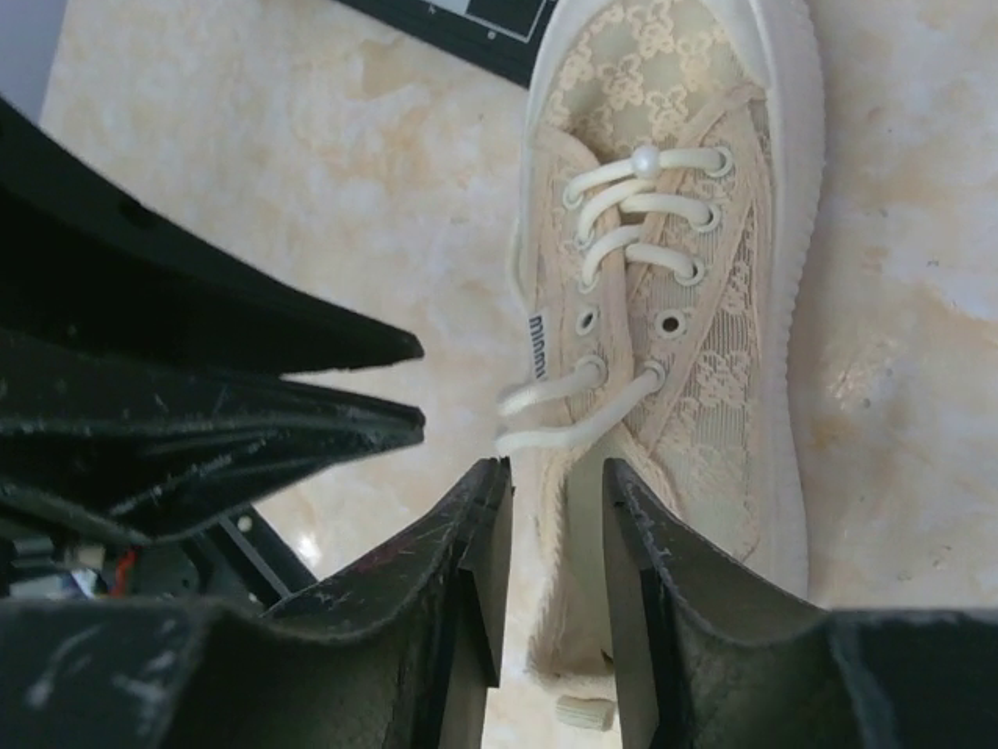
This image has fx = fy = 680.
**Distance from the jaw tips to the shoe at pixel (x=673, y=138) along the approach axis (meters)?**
~0.11 meters

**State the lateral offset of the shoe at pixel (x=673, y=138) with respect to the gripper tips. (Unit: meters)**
0.04 meters to the right

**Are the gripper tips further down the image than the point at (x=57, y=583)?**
no

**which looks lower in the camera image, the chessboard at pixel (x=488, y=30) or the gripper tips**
the gripper tips

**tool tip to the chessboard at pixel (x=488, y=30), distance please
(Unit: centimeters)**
~20 centimeters

